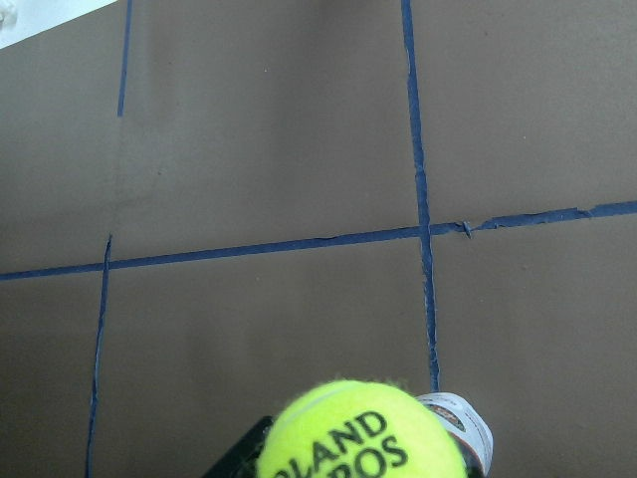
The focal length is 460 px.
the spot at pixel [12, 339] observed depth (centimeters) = 62.9
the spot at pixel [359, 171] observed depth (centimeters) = 46.7
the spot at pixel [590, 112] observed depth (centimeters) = 39.0
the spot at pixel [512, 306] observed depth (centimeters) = 38.6
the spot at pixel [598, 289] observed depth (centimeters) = 36.3
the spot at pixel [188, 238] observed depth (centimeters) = 54.0
